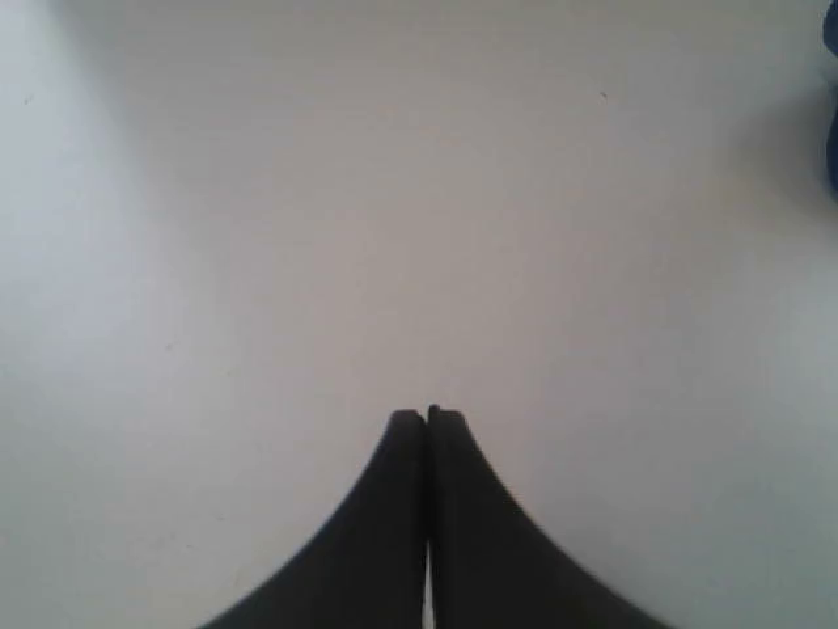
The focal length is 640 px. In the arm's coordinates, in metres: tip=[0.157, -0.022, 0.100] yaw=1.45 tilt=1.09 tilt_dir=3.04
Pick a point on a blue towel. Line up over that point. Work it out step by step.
Blue towel: pixel (832, 146)
Where the gripper would land: (429, 620)
Gap right in the image ≈ 0.209 m
Gap up in the image ≈ 0.222 m
Image right, in the arm's axes = (cos(yaw), sin(yaw)) = (cos(1.45), sin(1.45)) = (0.121, 0.993)
Image up, in the arm's axes = (-sin(yaw), cos(yaw)) = (-0.993, 0.121)
Move = gap right * image right + gap up * image up = 0.209 * (0.121, 0.993) + 0.222 * (-0.993, 0.121) = (-0.195, 0.234) m
Goal = tip + move = (0.157, -0.022) + (-0.195, 0.234) = (-0.038, 0.212) m
Length of the move = sqrt((-0.195)^2 + 0.234^2) = 0.305 m
Lined up to begin with (within 0.02 m)? 0.305 >= 0.02, so no
